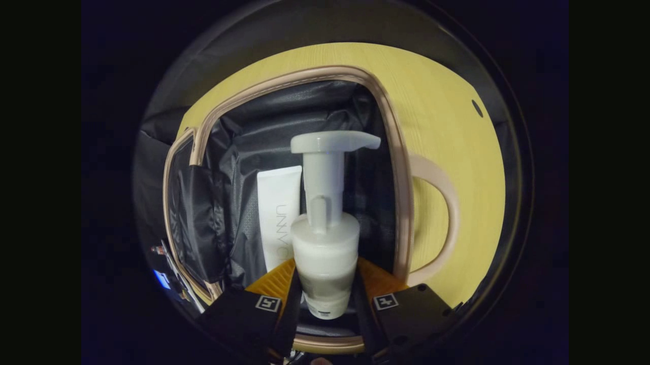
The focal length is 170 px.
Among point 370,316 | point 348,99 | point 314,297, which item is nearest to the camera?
point 370,316

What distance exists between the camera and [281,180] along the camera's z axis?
17.8cm

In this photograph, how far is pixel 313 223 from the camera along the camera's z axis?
0.090 metres

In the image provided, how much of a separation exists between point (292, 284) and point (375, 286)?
54 mm

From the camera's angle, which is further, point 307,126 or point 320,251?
point 307,126

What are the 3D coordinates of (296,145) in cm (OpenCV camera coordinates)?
(-1.2, -3.1, 8.1)

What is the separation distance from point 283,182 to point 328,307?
0.484 feet

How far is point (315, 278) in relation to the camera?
0.306 feet

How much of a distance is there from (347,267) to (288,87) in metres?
0.182

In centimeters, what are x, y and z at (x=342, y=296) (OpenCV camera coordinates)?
(1.5, 8.3, 10.3)

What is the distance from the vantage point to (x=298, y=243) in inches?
3.59

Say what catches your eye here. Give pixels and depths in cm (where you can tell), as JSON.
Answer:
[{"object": "white tube", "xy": [277, 213]}, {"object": "white pump bottle", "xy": [325, 238], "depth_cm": 8.6}]

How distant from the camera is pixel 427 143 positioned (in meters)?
0.188

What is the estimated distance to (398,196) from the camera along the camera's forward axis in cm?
10.6

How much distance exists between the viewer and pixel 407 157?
0.099 meters

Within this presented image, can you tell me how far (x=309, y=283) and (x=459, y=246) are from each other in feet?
0.727

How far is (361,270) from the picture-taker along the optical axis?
11.0cm

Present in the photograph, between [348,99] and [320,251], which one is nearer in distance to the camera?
[320,251]
